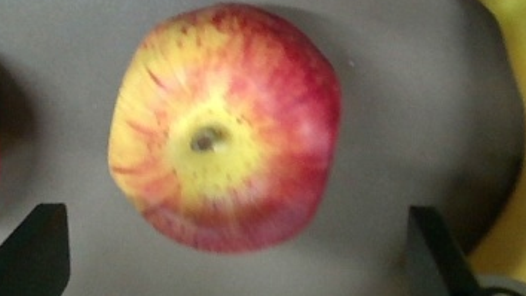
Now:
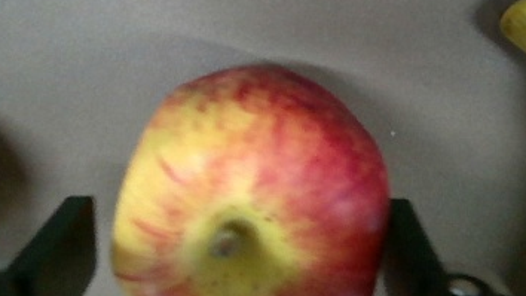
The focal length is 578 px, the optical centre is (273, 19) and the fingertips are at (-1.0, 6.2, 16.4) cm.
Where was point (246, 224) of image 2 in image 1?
[221, 126]
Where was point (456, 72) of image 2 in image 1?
[405, 7]
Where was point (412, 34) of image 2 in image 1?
out of view
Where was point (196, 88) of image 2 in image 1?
[179, 19]
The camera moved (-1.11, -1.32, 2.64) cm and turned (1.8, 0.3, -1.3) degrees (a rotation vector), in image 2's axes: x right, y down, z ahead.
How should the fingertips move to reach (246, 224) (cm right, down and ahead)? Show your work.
Same point in image 1: (221, 126)
Lens distortion: small
With the camera's turn undone = (221, 126) rotated by (-1.8, -0.3, 1.3) degrees = (215, 144)
Parallax in y = 144 - 224 = -80 px
Pixels from centre = 144 - 19 = 125 px
Depth = (focal length · move down - pixels from centre · move ahead) / parallax = (578 · (-1.32) - 125 · 2.64) / (-80) = (-762.96 - 330) / (-80) = -1092.96 / (-80) = 13.7 cm
Right of the camera = (x - centre x) · depth / focal length = (246 - 273) · 13.7 / 578 = -0.6 cm
Down from the camera = (y - centre y) · depth / focal length = (224 - 19) · 13.7 / 578 = 4.9 cm
Offset = (right, down, depth) - fingertips = (-0.6, 4.9, 13.7) - (-1.0, 6.2, 16.4) = (0.4, -1.3, -2.7) cm
Between the fingers? maybe
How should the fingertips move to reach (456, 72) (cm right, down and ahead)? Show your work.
Same point in image 1: (405, 7)
Lens distortion: small
With the camera's turn undone = (405, 7) rotated by (-1.8, -0.3, 1.3) degrees = (402, 28)
Parallax in x = 402 - 456 = -54 px
Pixels from centre = 402 - 273 = 129 px
Depth = (focal length · move right - pixels from centre · move ahead) / parallax = (578 · (-1.11) - 129 · 2.64) / (-54) = (-641.58 - 340.56) / (-54) = -982.14 / (-54) = 18.2 cm
Right of the camera = (x - centre x) · depth / focal length = (456 - 273) · 18.2 / 578 = 5.8 cm
Down from the camera = (y - centre y) · depth / focal length = (72 - 19) · 18.2 / 578 = 1.7 cm
Offset = (right, down, depth) - fingertips = (5.8, 1.7, 18.2) - (-1.0, 6.2, 16.4) = (6.8, -4.5, 1.8) cm
Between the fingers? no
